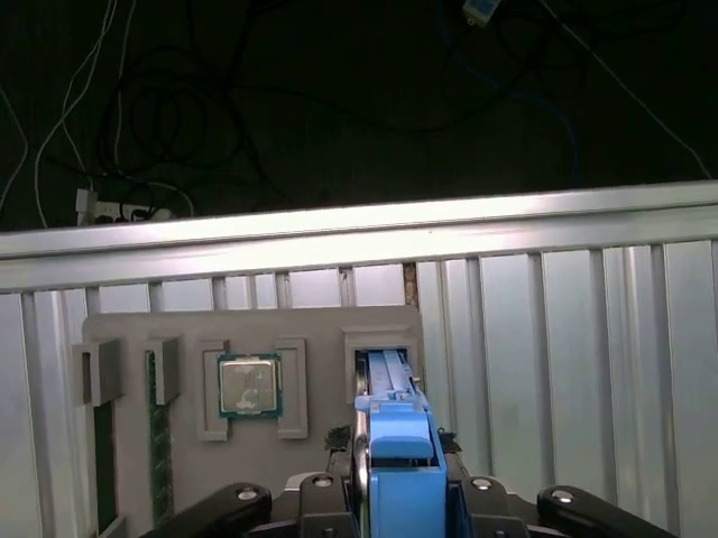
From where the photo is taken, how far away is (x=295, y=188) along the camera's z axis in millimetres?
1091

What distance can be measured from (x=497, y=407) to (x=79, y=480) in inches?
10.50

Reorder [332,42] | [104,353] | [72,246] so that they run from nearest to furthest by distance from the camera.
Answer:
[104,353]
[72,246]
[332,42]

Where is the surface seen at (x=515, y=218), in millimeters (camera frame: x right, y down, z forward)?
(98, -35, 277)

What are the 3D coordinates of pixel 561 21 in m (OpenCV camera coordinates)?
(0.502, -0.625, 1.086)

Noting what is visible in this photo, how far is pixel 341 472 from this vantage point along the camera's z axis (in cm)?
12.2

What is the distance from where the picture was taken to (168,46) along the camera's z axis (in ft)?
3.537

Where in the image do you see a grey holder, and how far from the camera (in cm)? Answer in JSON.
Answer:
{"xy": [136, 330], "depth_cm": 26.5}

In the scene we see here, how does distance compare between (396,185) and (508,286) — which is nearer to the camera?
(508,286)

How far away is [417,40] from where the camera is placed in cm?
108.0

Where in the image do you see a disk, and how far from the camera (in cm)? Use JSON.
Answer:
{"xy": [398, 443], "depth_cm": 12.7}

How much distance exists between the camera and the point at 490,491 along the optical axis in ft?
0.357

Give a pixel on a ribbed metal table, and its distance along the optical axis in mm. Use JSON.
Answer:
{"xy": [561, 337], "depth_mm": 279}

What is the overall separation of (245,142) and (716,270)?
3.294 feet

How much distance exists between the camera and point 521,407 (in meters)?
0.280

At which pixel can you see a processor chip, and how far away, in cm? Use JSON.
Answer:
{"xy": [249, 387], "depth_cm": 25.6}

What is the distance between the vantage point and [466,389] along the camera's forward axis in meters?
0.279

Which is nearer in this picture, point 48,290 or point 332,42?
point 48,290

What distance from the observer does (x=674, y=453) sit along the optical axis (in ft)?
0.925

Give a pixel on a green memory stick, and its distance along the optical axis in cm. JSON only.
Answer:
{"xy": [160, 450], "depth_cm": 25.6}

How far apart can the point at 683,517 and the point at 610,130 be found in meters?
1.055
